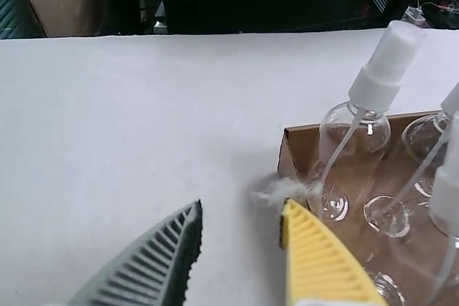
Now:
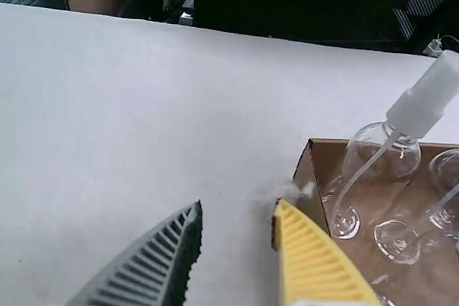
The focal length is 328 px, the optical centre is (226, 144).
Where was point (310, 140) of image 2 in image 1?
[285, 129]
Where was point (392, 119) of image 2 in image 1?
[354, 98]
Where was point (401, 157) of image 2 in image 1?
[370, 132]
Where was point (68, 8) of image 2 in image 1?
[44, 35]
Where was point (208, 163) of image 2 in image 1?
[192, 167]
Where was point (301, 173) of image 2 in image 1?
[283, 164]
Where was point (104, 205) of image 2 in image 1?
[93, 224]
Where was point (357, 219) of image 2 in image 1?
[345, 201]
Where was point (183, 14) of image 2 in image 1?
[157, 24]
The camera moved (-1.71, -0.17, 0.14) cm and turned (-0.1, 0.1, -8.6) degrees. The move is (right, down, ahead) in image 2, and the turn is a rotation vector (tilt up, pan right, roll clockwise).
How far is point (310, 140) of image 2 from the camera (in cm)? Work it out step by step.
Match in image 1: (285, 129)
Lens distortion: small
Corrected for the turn = (285, 129) rotated by (0.1, -0.1, 8.6) degrees = (286, 137)
Parallax in x = 286 - 310 = -24 px
Pixels from centre = 286 - 226 = 60 px
Depth = (focal length · move right - pixels from centre · move ahead) / parallax = (328 · (-1.71) - 60 · 0.14) / (-24) = (-560.88 - 8.4) / (-24) = -569.28 / (-24) = 23.7 cm
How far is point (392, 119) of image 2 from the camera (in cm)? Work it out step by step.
Match in image 1: (354, 98)
Lens distortion: small
Corrected for the turn = (354, 98) rotated by (0.1, -0.1, 8.6) degrees = (359, 117)
Parallax in x = 359 - 392 = -33 px
Pixels from centre = 359 - 226 = 133 px
Depth = (focal length · move right - pixels from centre · move ahead) / parallax = (328 · (-1.71) - 133 · 0.14) / (-33) = (-560.88 - 18.62) / (-33) = -579.5 / (-33) = 17.6 cm
